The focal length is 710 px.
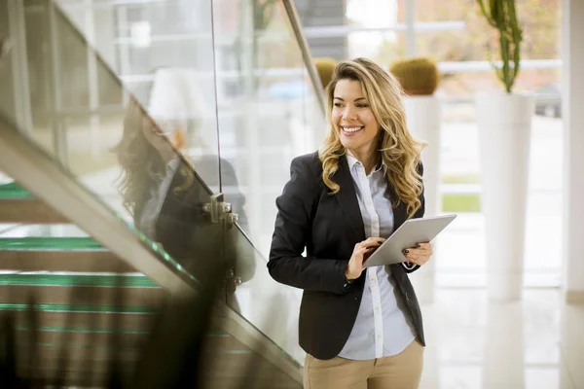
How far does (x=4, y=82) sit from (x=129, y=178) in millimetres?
492

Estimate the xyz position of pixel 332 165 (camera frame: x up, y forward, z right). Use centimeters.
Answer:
(8, 210, 12)

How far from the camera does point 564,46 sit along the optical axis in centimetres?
513

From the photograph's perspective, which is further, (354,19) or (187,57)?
(354,19)

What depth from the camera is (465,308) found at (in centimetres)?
511

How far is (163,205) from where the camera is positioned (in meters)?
1.76

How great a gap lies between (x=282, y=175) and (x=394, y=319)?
4.85ft

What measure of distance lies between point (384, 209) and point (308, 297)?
1.15 feet

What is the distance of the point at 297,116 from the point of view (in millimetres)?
4039

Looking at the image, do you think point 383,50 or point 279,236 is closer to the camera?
point 279,236

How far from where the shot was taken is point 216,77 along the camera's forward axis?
2275mm

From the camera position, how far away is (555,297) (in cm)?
534

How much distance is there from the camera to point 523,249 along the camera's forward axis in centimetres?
516

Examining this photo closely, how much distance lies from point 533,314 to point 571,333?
408 millimetres

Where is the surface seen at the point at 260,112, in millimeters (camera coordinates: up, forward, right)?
(404, 3502, -155)

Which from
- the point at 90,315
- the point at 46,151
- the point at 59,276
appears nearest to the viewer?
the point at 90,315

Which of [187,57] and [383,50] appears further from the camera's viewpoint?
[383,50]

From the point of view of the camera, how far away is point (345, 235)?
207cm

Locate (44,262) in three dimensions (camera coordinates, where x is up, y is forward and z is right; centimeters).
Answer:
(-17, 176, -61)

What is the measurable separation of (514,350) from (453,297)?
1.19 metres

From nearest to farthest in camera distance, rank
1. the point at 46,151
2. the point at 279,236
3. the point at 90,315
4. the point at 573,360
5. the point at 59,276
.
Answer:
the point at 90,315, the point at 46,151, the point at 59,276, the point at 279,236, the point at 573,360

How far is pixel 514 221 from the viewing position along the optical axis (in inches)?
201

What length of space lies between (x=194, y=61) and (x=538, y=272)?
4.68 metres
